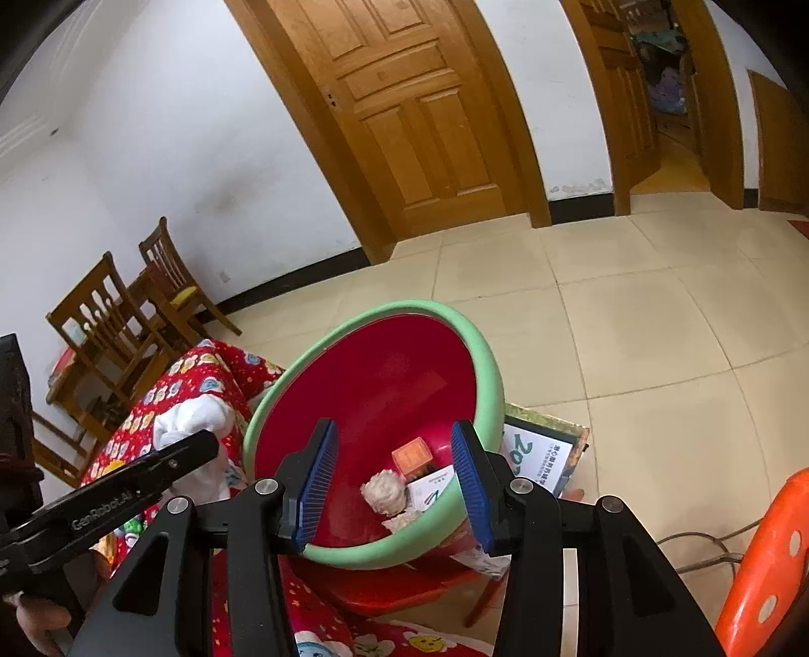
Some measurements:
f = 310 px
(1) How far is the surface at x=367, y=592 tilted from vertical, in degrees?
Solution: 21
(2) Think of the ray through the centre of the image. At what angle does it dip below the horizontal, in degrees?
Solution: 36
